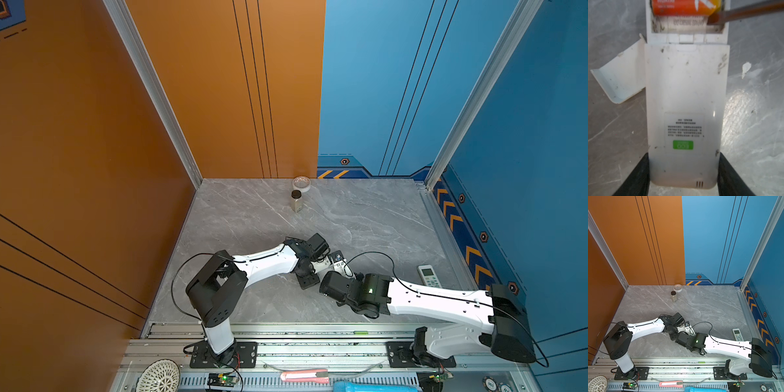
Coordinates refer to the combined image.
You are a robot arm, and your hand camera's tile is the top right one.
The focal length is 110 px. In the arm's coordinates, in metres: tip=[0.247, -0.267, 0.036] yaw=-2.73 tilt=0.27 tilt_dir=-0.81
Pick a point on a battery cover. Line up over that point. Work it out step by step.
Battery cover: pixel (620, 78)
Going straight down, the gripper lands at: (682, 159)
Offset right in the picture ≈ -0.062 m
Offset up in the picture ≈ 0.063 m
Picture right, in the arm's axes = (cos(yaw), sin(yaw)) = (cos(-2.73), sin(-2.73)) = (-0.916, -0.400)
Picture up, in the arm's axes = (-sin(yaw), cos(yaw)) = (0.400, -0.916)
Move = offset right * picture right + offset up * picture up = -0.062 * (-0.916, -0.400) + 0.063 * (0.400, -0.916) = (0.082, -0.033) m
New position = tip + move = (0.247, -0.267) + (0.082, -0.033) = (0.329, -0.300) m
Distance to move = sqrt(0.082^2 + (-0.033)^2) = 0.088 m
Lined up already (within 0.02 m)? 0.088 >= 0.02, so no
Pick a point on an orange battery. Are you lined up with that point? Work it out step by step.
Orange battery: pixel (683, 7)
Going straight down, the gripper lands at: (682, 159)
Offset right in the picture ≈ 0.002 m
Offset up in the picture ≈ 0.104 m
Picture right, in the arm's axes = (cos(yaw), sin(yaw)) = (cos(-2.73), sin(-2.73)) = (-0.916, -0.400)
Picture up, in the arm's axes = (-sin(yaw), cos(yaw)) = (0.400, -0.916)
Move = offset right * picture right + offset up * picture up = 0.002 * (-0.916, -0.400) + 0.104 * (0.400, -0.916) = (0.040, -0.096) m
New position = tip + move = (0.247, -0.267) + (0.040, -0.096) = (0.287, -0.363) m
Distance to move = sqrt(0.040^2 + (-0.096)^2) = 0.104 m
Lined up (within 0.02 m)? 0.104 >= 0.02, so no
